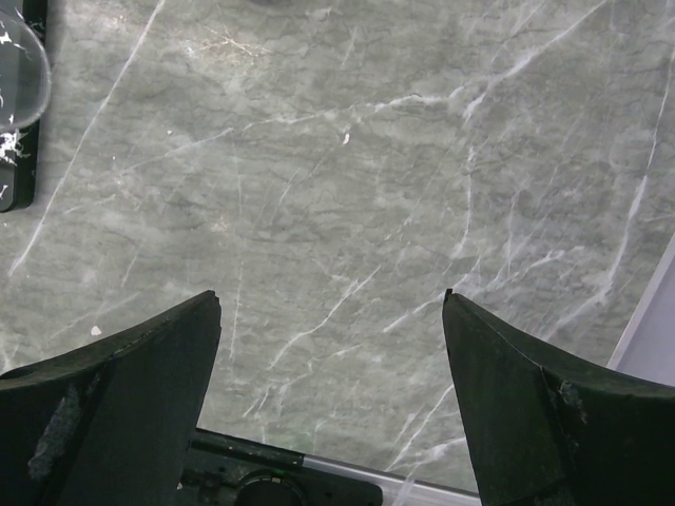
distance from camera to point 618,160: 0.301 metres
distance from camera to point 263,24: 0.281 metres
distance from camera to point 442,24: 0.278 metres
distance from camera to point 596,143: 0.297 metres
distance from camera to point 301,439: 0.375 metres
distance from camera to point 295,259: 0.327 metres
